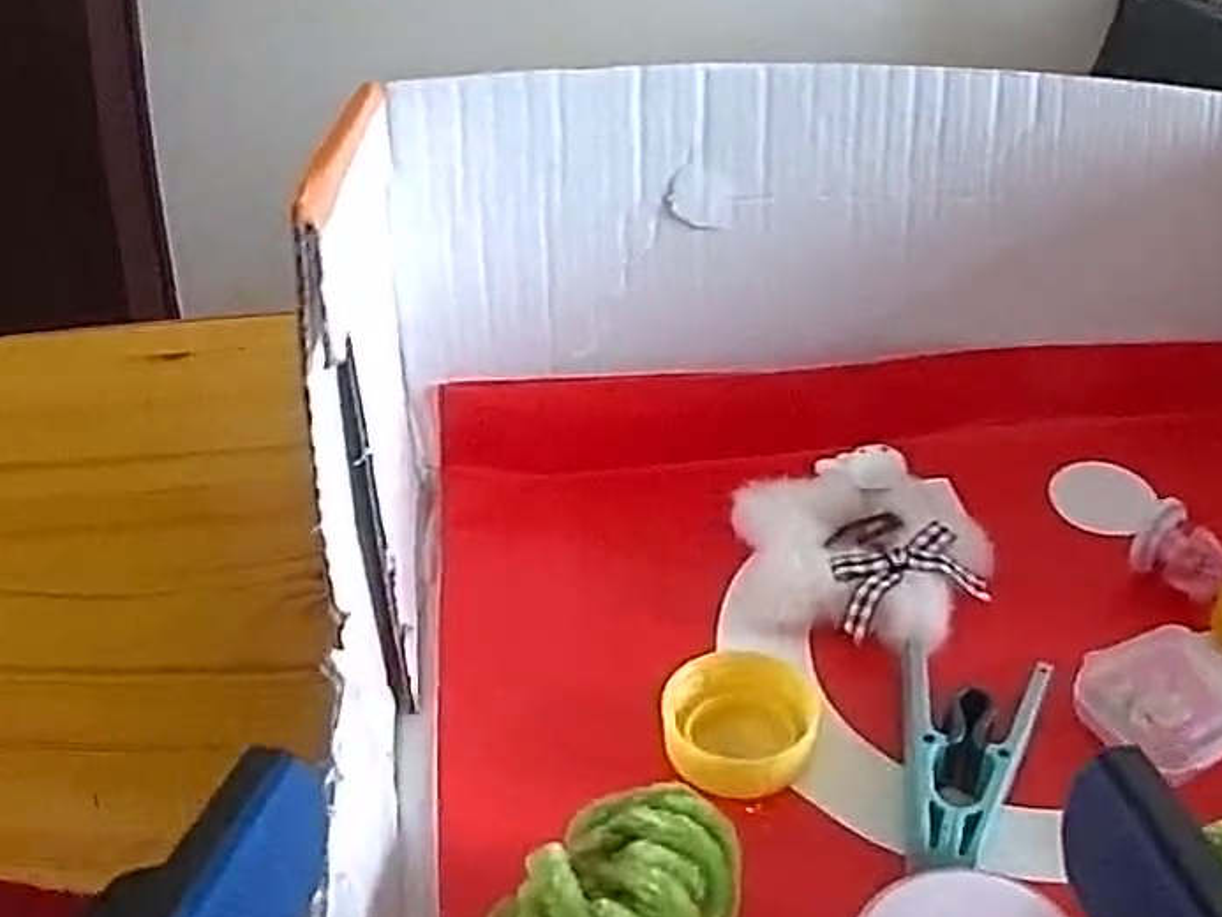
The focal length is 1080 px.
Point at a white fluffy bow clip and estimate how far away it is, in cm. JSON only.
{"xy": [856, 558], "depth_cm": 23.8}
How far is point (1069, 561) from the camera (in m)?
0.265
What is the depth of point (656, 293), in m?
0.275
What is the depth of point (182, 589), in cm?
25.4
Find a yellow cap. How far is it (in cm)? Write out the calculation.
Location: (737, 725)
Endpoints: (662, 726), (822, 726)
Size in the image = 822 − 662 = 160 px
Real size ≈ 3.1 cm
Depth = focal length × real size ÷ size in the image = 1080 × 3.1 ÷ 160 = 20.9 cm
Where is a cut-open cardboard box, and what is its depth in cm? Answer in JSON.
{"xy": [866, 200], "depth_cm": 27.3}
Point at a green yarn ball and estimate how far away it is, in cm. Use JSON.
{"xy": [612, 910], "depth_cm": 14.2}
